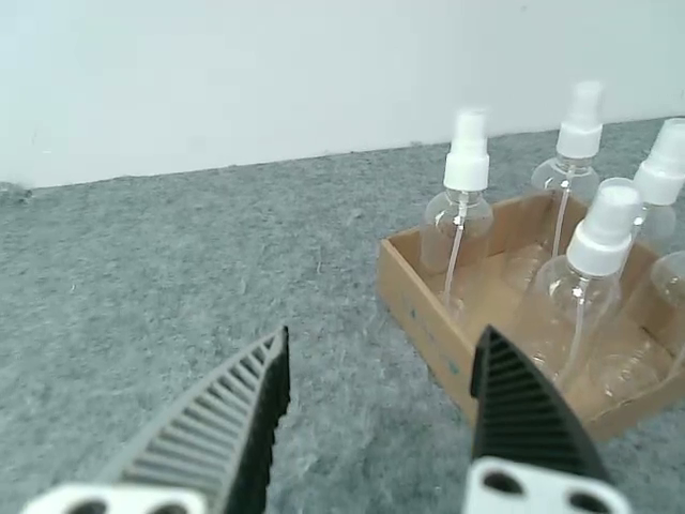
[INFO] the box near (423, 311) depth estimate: 0.270 m
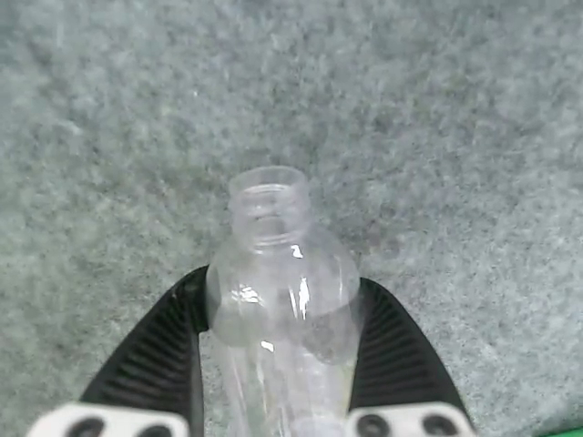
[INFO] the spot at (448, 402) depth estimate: 0.080 m
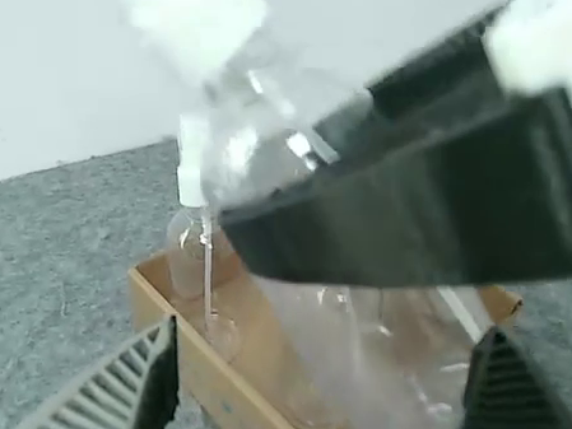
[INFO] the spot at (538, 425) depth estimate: 0.089 m
